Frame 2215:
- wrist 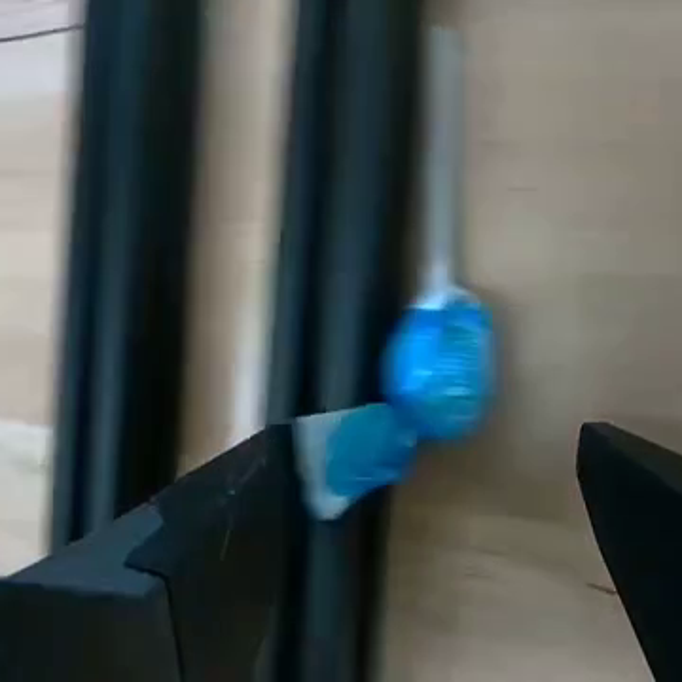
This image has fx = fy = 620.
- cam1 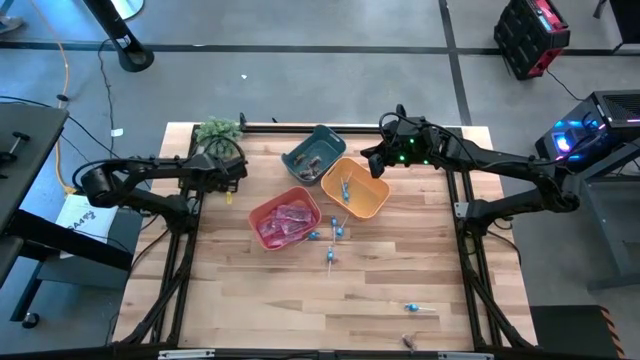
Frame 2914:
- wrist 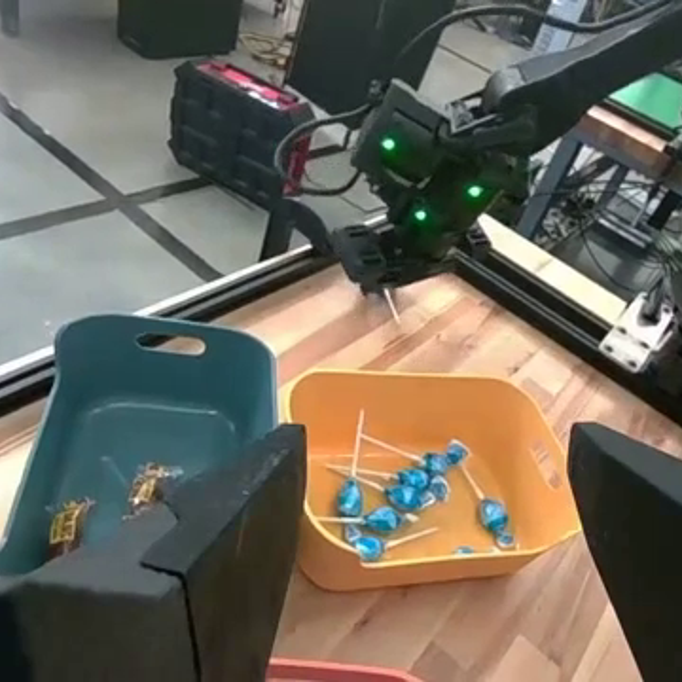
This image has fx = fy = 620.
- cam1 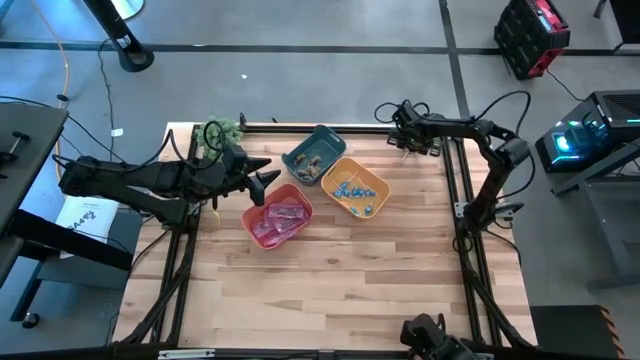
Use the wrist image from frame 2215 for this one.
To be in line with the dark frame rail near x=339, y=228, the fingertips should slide 1.9cm left.
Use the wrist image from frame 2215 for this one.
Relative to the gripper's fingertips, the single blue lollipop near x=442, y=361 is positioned 0.1cm left, 1.7cm up and 0.2cm forward.
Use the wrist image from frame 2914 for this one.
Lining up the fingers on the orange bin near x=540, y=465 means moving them 10.4cm right and 19.1cm down.
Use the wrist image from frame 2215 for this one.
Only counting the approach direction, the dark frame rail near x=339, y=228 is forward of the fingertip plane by 1.6cm.
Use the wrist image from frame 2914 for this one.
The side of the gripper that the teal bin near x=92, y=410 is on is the left.
